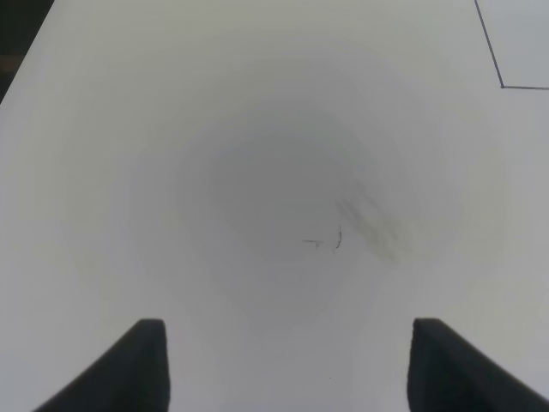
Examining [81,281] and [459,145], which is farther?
[459,145]

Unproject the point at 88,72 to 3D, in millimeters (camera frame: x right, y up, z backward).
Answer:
(-178, 126, -507)

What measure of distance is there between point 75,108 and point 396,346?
13.58 inches

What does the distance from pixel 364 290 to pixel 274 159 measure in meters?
0.138

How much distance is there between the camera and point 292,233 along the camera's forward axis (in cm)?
40.2

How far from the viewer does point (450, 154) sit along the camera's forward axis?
17.35 inches

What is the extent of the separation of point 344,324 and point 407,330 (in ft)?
0.141

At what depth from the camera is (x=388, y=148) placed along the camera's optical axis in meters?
0.446

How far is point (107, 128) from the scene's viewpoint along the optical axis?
0.466m

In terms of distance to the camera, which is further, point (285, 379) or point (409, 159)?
point (409, 159)

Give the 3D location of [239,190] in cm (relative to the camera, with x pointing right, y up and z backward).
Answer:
(-2.8, 1.1, -42.6)

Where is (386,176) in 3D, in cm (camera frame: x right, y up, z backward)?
(9.3, 2.2, -43.0)

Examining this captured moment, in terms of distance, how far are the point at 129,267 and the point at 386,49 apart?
1.052 feet

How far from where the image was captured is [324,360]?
34.8 centimetres

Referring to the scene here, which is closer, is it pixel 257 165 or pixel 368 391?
pixel 368 391

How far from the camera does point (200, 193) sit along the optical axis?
1.393 feet

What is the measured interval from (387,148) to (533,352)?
0.624 ft

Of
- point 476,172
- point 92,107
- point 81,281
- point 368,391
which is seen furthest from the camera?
point 92,107

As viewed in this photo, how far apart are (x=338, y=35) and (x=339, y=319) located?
301 millimetres

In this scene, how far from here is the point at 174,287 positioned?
1.242 ft

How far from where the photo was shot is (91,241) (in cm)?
40.2

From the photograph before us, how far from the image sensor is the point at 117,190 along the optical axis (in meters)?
0.428

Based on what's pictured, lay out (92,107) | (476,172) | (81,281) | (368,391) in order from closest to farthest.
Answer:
(368,391)
(81,281)
(476,172)
(92,107)
